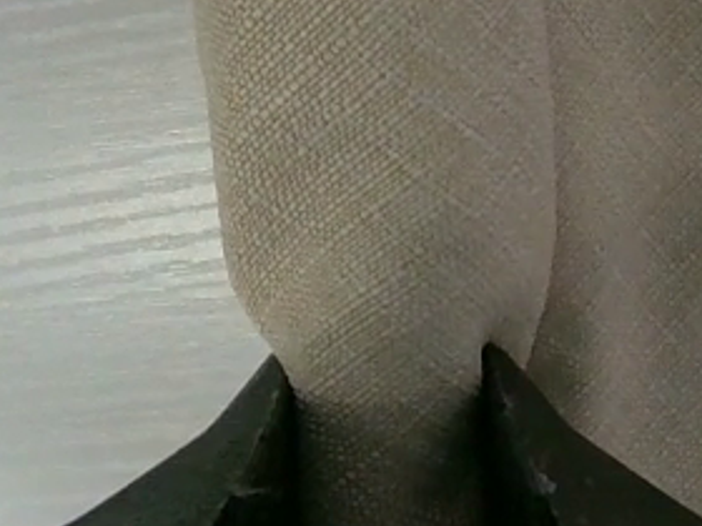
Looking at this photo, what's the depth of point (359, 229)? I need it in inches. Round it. 5 in, roughly.
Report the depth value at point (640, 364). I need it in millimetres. Roughly 144 mm.
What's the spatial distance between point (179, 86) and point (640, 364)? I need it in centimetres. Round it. ~8 cm
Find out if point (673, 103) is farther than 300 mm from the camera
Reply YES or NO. NO
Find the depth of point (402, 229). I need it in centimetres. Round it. Maybe 12 cm.
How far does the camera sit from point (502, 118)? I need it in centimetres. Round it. Depth: 12 cm.
